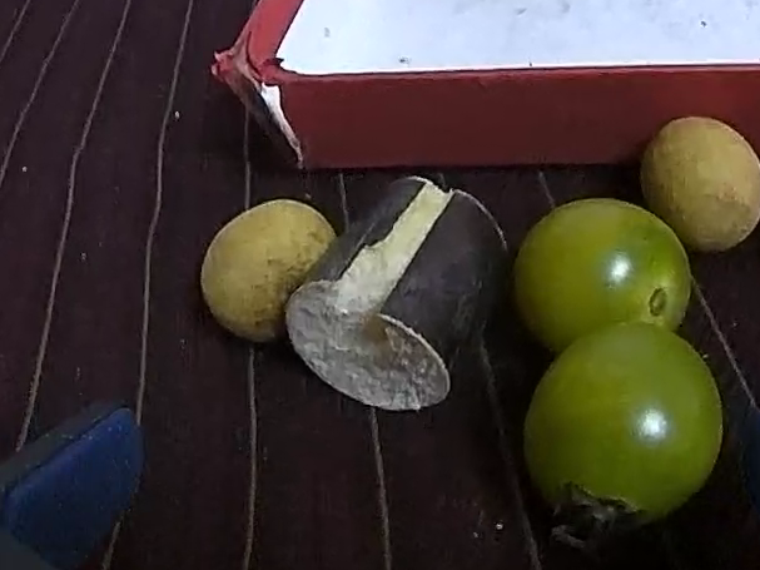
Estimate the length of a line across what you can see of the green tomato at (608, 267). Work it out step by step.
Real size: about 3.3 cm
Edges: (513, 286), (686, 253)
Size in the image = sqrt((686 - 513)^2 + (286 - 253)^2) = 176 px
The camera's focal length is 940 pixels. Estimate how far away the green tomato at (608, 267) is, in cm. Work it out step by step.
Depth = focal length * real size / size in the image = 940 * 3.3 / 176 = 17.6 cm
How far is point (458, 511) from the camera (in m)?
0.16
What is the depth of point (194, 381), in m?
0.19
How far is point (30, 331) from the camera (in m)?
0.20
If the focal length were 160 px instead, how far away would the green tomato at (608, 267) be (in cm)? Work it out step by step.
Depth = focal length * real size / size in the image = 160 * 3.3 / 176 = 3.0 cm
